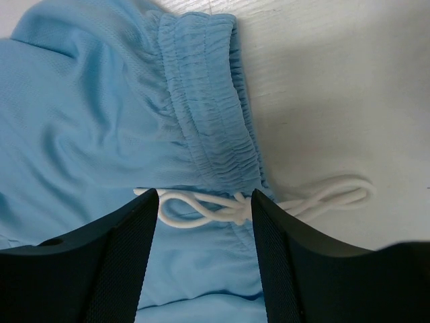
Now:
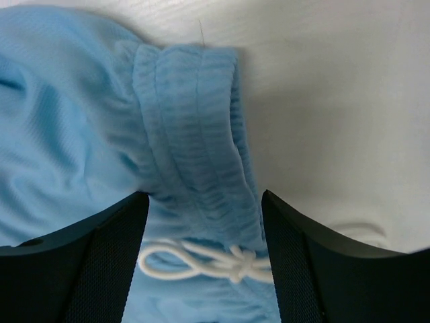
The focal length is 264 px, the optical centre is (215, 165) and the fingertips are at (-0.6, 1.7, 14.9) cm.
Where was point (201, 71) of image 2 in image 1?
[208, 28]
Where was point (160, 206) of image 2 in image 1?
[176, 150]
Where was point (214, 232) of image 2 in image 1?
[221, 180]
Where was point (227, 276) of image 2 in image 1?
[232, 220]
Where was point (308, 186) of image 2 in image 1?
[300, 138]
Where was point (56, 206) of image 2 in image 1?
[90, 162]
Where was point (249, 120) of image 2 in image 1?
[248, 77]
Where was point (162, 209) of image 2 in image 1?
[177, 153]
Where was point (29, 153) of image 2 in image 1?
[72, 113]
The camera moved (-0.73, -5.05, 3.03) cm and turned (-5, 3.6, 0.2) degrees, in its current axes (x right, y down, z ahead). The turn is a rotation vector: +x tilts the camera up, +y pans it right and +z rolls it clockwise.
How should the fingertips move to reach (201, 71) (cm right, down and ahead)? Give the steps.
In image 1: (208, 28)
Lens distortion: small
With the camera's turn undone = (208, 28) rotated by (5, -3.6, -0.2) degrees = (190, -3)
Disparity in y = -3 - 71 = -74 px
Pixels from centre = -3 - 165 = -168 px
Depth = (focal length * move down - pixels from centre * move ahead) / disparity = (264 * (-5.05) - (-168) * 3.03) / (-74) = (-1333.2 - (-509.04)) / (-74) = -824.16 / (-74) = 11.1 cm
Right of the camera = (x - centre x) * depth / focal length = (201 - 215) * 11.1 / 264 = -0.6 cm
Down from the camera = (y - centre y) * depth / focal length = (71 - 165) * 11.1 / 264 = -4.0 cm
From the fingertips = (right, down, depth) - fingertips = (-0.6, -4.0, 11.1) - (-0.6, 1.7, 14.9) = (0.0, -5.7, -3.8) cm
Between the fingers? no
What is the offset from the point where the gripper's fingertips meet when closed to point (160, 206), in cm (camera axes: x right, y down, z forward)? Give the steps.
In image 1: (176, 150)
Lens distortion: small
With the camera's turn undone = (176, 150) rotated by (5, -3.6, -0.2) degrees = (158, 127)
Disparity in y = 127 - 206 = -79 px
Pixels from centre = 127 - 165 = -38 px
Depth = (focal length * move down - pixels from centre * move ahead) / disparity = (264 * (-5.05) - (-38) * 3.03) / (-79) = (-1333.2 - (-115.14)) / (-79) = -1218.06 / (-79) = 15.4 cm
Right of the camera = (x - centre x) * depth / focal length = (160 - 215) * 15.4 / 264 = -3.2 cm
Down from the camera = (y - centre y) * depth / focal length = (206 - 165) * 15.4 / 264 = 2.4 cm
From the fingertips = (right, down, depth) - fingertips = (-3.2, 2.4, 15.4) - (-0.6, 1.7, 14.9) = (-2.6, 0.7, 0.5) cm
Between the fingers? maybe
